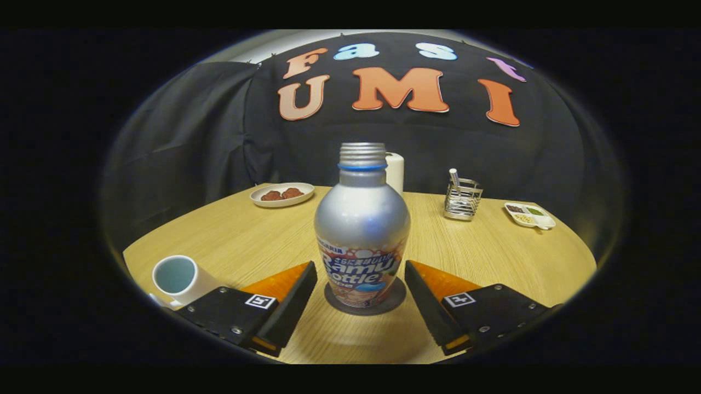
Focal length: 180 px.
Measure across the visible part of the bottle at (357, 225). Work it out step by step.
True size ≈ 6.5 cm
Endpoints: (314, 225), (409, 225)
Size in pixels = 409 - 314 = 95 px
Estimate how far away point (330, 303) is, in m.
0.176
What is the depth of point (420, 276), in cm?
11.7
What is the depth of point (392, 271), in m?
0.135
